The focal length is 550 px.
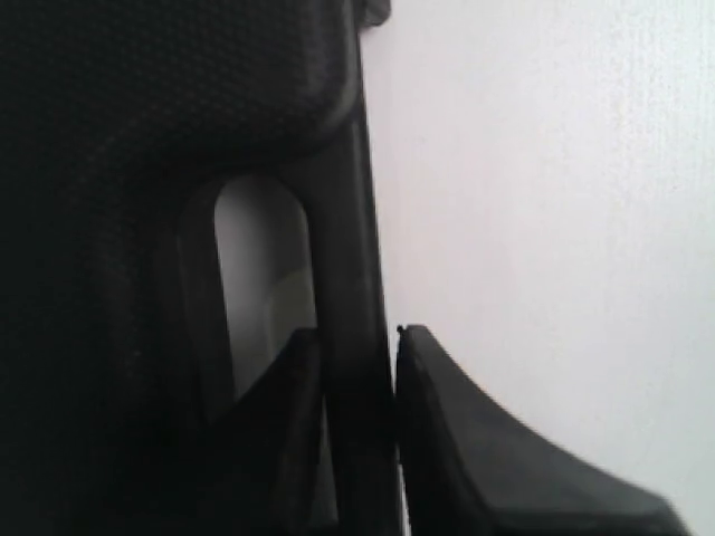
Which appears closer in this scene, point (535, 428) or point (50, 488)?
point (50, 488)

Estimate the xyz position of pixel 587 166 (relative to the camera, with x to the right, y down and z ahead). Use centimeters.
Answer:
(5.7, -1.9, 13.7)

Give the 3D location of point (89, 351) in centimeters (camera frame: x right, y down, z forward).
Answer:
(-4.5, 1.8, 9.4)

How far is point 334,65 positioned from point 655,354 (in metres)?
0.12

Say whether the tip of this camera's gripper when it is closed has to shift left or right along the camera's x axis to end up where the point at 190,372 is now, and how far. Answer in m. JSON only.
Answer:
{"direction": "left", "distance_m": 0.033}

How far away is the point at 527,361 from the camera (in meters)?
0.14

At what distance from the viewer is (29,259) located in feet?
0.30

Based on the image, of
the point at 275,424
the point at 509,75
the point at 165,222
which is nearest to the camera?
the point at 275,424

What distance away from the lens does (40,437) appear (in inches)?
3.81

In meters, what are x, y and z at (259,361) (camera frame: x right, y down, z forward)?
(-0.025, 0.031, 0.143)

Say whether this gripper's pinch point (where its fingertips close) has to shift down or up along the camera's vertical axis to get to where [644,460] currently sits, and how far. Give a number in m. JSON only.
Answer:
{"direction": "down", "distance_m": 0.027}

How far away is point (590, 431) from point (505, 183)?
7.1cm

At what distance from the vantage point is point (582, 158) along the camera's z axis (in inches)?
5.38

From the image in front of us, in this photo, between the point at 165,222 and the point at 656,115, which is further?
the point at 656,115

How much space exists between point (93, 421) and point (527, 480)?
73 millimetres

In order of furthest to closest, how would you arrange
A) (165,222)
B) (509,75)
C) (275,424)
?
(509,75)
(165,222)
(275,424)

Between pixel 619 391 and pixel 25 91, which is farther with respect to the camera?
pixel 619 391

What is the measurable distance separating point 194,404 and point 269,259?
43 millimetres

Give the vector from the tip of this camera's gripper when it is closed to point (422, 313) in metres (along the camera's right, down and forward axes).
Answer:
(0.016, -0.014, 0.024)

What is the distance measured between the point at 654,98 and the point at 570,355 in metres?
0.07

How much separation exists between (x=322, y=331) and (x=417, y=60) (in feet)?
0.23

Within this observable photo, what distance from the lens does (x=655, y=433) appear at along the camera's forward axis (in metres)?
0.15

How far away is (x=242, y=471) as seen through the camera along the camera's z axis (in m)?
0.06

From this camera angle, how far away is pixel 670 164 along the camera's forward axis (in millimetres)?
137

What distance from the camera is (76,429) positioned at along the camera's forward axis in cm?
9.6

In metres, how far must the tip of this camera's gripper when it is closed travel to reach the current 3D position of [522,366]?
0.05

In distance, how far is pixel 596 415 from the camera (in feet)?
0.48
